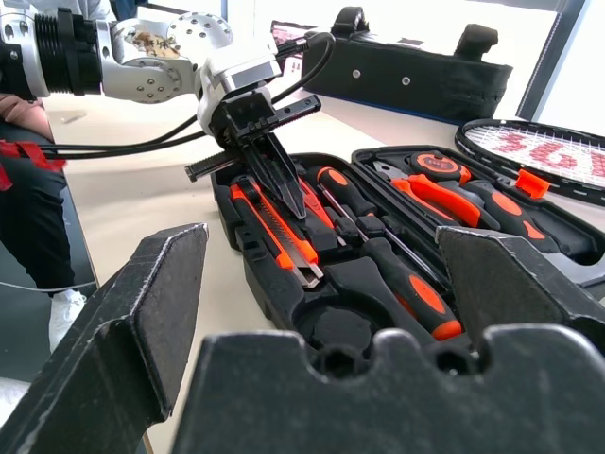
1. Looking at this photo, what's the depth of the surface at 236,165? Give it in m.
Approximately 0.333 m.
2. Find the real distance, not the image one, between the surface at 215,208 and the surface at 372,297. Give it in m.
The distance is about 0.174 m.
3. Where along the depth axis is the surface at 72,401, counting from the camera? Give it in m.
Estimated at 0.052 m.
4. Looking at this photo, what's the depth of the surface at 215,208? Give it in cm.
I'd estimate 33.8 cm.
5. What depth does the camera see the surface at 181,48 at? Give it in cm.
29.8 cm.
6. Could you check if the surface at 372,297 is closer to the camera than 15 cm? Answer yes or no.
no
